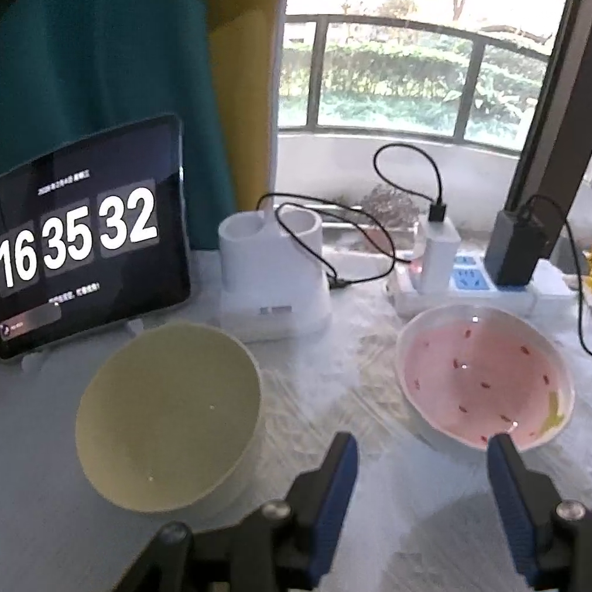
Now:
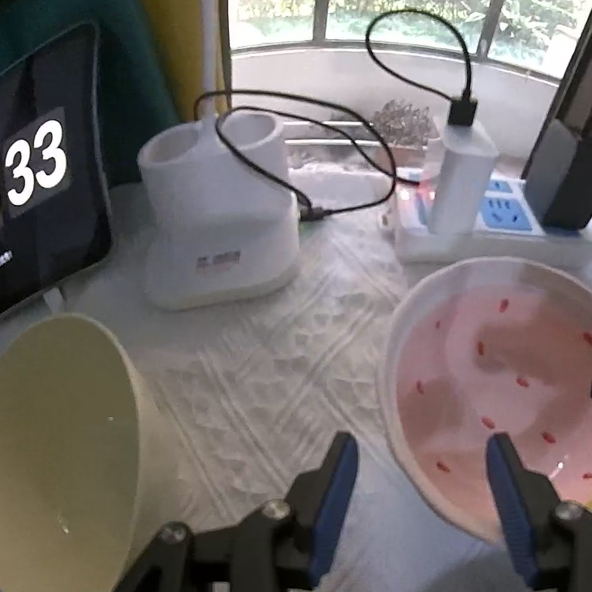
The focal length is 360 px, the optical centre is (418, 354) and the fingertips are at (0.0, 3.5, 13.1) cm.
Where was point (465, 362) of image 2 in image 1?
[444, 371]
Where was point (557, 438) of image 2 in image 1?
[512, 417]
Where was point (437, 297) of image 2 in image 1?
[423, 328]
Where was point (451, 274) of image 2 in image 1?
[432, 313]
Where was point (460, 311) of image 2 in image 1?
[440, 337]
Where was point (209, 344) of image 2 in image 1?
[272, 364]
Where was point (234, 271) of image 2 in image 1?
[287, 318]
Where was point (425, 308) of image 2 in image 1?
[417, 335]
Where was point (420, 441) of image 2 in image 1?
[421, 418]
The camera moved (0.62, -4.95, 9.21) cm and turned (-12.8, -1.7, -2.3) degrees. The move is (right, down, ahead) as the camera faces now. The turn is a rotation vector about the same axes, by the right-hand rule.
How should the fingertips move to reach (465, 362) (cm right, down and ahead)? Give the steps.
Match in image 1: (444, 371)
Lens distortion: small
With the camera's turn undone = (444, 371) rotated by (12.8, 1.7, 2.3) degrees = (456, 291)
Disparity in y = 291 - 362 = -71 px
Pixels from centre = 291 - 354 = -63 px
Depth = (focal length · move down - pixels from centre · move ahead) / disparity = (360 · (-4.95) - (-63) · 9.21) / (-71) = (-1782 - (-580.23)) / (-71) = -1201.77 / (-71) = 16.9 cm
Right of the camera = (x - centre x) · depth / focal length = (465 - 418) · 16.9 / 360 = 2.2 cm
Down from the camera = (y - centre y) · depth / focal length = (362 - 354) · 16.9 / 360 = 0.4 cm
From the fingertips = (right, down, depth) - fingertips = (2.2, 0.4, 16.9) - (0.0, 3.5, 13.1) = (2.2, -3.1, 3.8) cm
Between the fingers? no
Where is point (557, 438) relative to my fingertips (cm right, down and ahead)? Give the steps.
Match in image 1: (512, 417)
Lens distortion: large, but it has little effect on this depth
With the camera's turn undone = (512, 417) rotated by (12.8, 1.7, 2.3) degrees = (521, 340)
Disparity in y = 340 - 438 = -98 px
Pixels from centre = 340 - 354 = -14 px
Depth = (focal length · move down - pixels from centre · move ahead) / disparity = (360 · (-4.95) - (-14) · 9.21) / (-98) = (-1782 - (-128.94)) / (-98) = -1653.06 / (-98) = 16.9 cm
Right of the camera ≈ 7.0 cm
Down from the camera ≈ 4.3 cm
From the fingertips = (right, down, depth) - fingertips = (7.0, 4.3, 16.9) - (0.0, 3.5, 13.1) = (7.0, 0.8, 3.8) cm
Between the fingers? no
